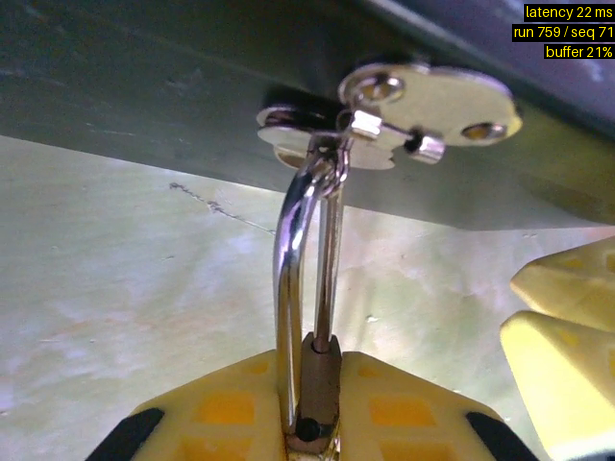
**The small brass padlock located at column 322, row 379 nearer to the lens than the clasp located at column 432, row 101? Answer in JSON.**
{"value": false}

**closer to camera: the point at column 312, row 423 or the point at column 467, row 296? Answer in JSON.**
{"value": "point at column 312, row 423"}

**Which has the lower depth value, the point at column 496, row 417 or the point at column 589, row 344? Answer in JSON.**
{"value": "point at column 496, row 417"}

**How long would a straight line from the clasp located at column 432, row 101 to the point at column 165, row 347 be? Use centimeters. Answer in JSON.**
{"value_cm": 8.8}

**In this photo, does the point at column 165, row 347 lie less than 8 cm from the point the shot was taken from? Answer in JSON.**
{"value": false}

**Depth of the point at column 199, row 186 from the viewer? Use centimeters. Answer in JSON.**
{"value_cm": 10.5}

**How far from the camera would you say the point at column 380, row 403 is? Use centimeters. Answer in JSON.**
{"value_cm": 6.7}

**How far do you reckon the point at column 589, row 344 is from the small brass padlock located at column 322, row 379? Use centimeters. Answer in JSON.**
{"value_cm": 7.7}

